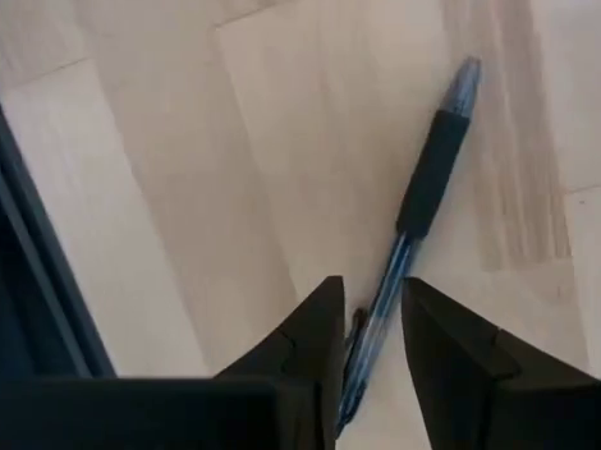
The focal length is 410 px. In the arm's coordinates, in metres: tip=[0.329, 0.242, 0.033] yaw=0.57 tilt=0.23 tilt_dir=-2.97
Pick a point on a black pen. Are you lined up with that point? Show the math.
Black pen: pixel (423, 193)
Going straight down, the gripper lands at: (384, 244)
Gap right in the picture ≈ 0.012 m
Gap up in the picture ≈ 0.020 m
Picture right, in the arm's axes = (cos(yaw), sin(yaw)) = (cos(0.57), sin(0.57)) = (0.842, 0.540)
Picture up, in the arm's axes = (-sin(yaw), cos(yaw)) = (-0.540, 0.842)
Move = gap right * picture right + gap up * picture up = 0.012 * (0.842, 0.540) + 0.020 * (-0.540, 0.842) = (-0.001, 0.023) m
Goal = tip + move = (0.329, 0.242) + (-0.001, 0.023) = (0.328, 0.265) m
Length of the move = sqrt((-0.001)^2 + 0.023^2) = 0.023 m
Lined up (within 0.02 m)? 0.023 >= 0.02, so no
